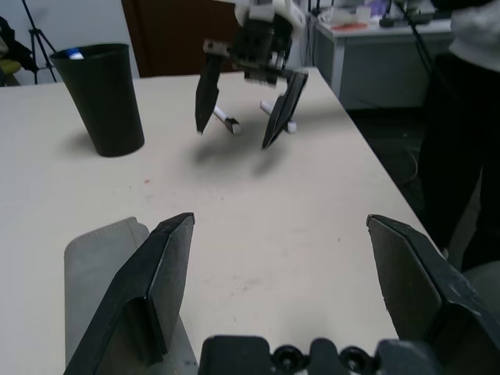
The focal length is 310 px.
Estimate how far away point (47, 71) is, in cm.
207.0
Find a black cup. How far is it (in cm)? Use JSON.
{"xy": [98, 80], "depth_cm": 31.1}
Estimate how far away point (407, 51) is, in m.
1.691
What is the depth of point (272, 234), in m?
0.245
